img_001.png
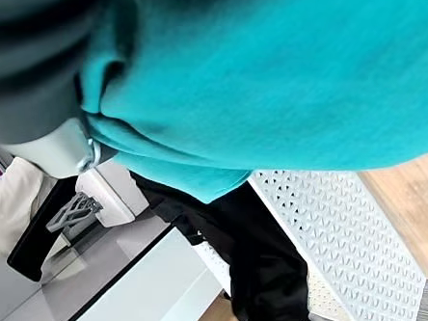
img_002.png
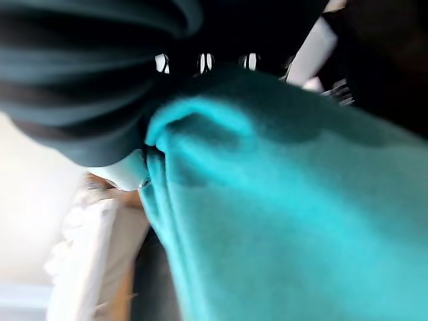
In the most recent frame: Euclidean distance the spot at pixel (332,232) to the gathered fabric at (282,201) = 1.7 cm.
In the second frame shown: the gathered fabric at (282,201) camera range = 6.9 cm.
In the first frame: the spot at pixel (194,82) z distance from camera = 6.8 cm.
